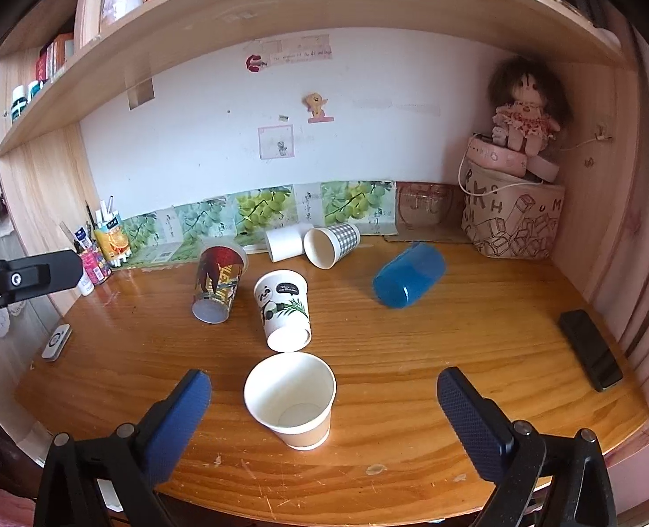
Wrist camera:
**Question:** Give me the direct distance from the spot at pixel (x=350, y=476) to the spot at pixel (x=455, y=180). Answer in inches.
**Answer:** 22.4 in

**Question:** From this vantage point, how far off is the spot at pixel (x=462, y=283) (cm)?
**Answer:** 40.1 cm

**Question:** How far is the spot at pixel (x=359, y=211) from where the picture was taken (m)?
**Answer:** 0.582 m

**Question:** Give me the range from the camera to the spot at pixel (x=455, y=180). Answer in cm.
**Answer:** 52.5 cm

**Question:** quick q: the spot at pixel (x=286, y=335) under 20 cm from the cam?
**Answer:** no

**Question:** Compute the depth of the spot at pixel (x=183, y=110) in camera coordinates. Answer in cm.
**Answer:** 46.3 cm

